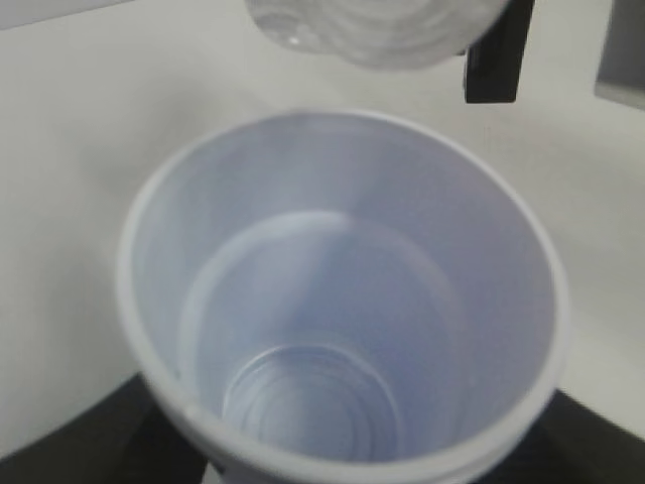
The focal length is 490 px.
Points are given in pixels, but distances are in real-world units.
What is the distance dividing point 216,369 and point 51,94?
0.941ft

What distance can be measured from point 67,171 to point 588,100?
352mm

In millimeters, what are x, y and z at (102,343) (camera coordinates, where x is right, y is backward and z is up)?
(-92, -209, -49)

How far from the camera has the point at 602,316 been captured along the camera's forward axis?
23.8 cm

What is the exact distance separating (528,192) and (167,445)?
264mm

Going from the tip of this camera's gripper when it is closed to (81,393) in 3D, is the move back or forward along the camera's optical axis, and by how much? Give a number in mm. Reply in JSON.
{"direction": "forward", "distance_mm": 74}

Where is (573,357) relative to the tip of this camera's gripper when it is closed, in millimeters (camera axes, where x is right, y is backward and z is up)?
(109, -101, -27)

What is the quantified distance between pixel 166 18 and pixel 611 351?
15.07 inches

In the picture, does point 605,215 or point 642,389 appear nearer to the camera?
point 642,389

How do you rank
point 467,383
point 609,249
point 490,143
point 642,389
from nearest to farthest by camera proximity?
point 467,383 → point 642,389 → point 609,249 → point 490,143

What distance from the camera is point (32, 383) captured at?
0.196 m

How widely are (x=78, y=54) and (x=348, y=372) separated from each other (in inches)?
12.86

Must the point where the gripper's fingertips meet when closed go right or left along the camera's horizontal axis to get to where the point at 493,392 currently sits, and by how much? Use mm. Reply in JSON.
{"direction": "right", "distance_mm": 28}

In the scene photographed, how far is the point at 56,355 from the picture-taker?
0.204 metres

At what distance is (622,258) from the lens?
0.263 m

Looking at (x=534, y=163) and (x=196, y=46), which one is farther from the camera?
(x=196, y=46)

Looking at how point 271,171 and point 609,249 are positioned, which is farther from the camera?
point 609,249

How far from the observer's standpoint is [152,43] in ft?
1.232

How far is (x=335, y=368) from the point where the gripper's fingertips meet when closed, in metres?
0.022

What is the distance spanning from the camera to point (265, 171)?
0.109 meters

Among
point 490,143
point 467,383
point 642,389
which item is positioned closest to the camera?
point 467,383

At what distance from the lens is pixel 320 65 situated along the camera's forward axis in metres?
0.375

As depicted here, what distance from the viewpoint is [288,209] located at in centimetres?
11.7

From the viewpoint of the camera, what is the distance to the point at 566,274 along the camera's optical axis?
25.3cm

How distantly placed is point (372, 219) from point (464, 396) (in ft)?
0.143

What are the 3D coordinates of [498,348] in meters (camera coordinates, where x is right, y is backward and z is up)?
(0.032, -0.092, -0.023)

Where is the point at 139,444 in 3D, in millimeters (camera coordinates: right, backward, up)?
(-26, -70, -31)
